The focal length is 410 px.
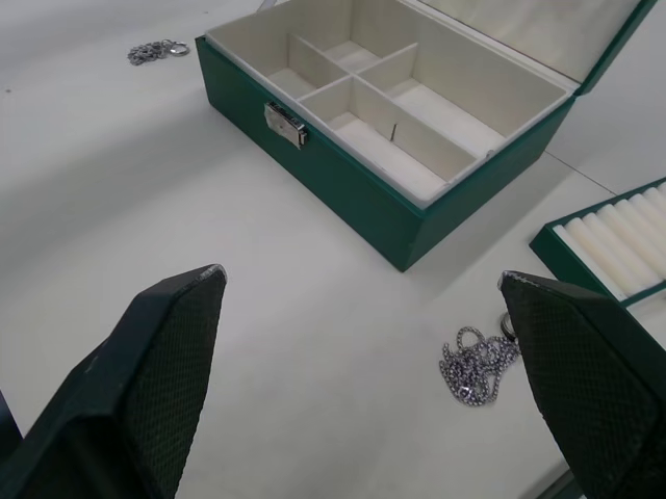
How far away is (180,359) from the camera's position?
72 mm

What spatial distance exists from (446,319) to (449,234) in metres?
0.064

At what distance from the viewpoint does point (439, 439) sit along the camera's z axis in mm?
202

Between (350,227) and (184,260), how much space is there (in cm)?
10.9

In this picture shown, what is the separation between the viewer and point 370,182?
0.234 metres

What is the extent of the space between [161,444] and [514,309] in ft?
0.265

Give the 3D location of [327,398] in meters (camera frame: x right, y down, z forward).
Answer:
(-0.002, 0.077, 0.210)

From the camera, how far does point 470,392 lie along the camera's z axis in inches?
8.43

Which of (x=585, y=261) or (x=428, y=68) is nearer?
(x=585, y=261)

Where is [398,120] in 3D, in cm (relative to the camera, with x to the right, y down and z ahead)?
(5.0, -9.8, 30.5)

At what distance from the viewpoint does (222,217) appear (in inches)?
10.78

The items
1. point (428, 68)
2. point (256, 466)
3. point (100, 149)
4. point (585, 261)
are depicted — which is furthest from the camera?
point (428, 68)

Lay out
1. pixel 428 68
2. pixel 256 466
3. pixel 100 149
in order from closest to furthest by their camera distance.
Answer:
1. pixel 256 466
2. pixel 100 149
3. pixel 428 68

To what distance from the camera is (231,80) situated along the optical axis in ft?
0.962

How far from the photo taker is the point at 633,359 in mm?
62

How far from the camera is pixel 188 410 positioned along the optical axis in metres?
0.076

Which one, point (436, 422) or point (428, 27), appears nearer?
point (436, 422)

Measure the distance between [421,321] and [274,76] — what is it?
0.838 feet

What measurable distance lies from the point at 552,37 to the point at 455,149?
4.42 inches

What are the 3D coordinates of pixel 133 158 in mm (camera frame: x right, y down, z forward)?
(-148, -68, 301)

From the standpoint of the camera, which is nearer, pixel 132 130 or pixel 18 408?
pixel 18 408

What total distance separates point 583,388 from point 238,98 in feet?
0.946

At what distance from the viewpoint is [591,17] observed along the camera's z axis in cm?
26.9
